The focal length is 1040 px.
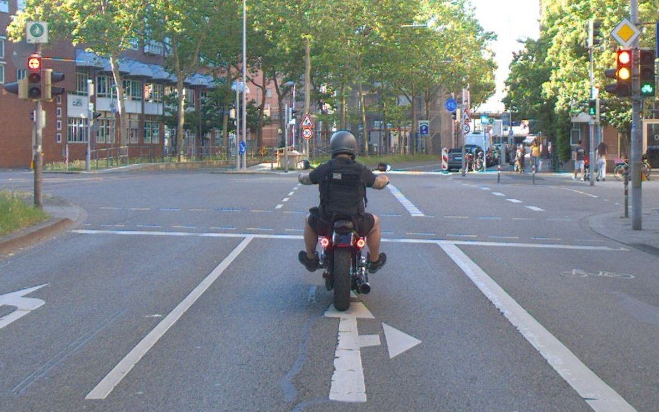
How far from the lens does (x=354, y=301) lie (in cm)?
972

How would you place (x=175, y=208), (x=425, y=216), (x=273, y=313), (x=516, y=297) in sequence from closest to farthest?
(x=273, y=313), (x=516, y=297), (x=425, y=216), (x=175, y=208)

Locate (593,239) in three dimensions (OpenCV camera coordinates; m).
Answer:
(4.22, 0.51, 16.55)

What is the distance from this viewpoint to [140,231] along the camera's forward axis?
17.6 metres

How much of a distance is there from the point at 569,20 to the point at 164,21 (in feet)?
97.1

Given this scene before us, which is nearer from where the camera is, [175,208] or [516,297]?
[516,297]

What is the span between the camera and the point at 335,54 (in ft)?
234

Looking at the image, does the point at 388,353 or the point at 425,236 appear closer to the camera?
the point at 388,353

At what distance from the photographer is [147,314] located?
9372 millimetres

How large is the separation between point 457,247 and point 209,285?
505cm

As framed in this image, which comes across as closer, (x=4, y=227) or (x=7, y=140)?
(x=4, y=227)

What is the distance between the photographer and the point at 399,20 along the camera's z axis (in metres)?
77.6

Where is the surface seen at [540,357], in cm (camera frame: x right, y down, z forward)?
(151, 103, 751)

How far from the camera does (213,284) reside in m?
11.2

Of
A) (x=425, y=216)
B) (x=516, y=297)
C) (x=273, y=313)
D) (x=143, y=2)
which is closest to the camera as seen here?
(x=273, y=313)

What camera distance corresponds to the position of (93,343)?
8112 millimetres

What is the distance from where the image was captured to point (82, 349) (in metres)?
7.81

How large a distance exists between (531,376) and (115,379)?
2.71 metres

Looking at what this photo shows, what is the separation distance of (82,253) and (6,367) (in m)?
7.25

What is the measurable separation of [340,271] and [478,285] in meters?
2.51

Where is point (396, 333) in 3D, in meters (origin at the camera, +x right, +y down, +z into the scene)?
(0.54, 0.98, 8.42)

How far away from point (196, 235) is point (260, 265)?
14.3 feet

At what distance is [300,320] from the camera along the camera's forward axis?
9018 millimetres
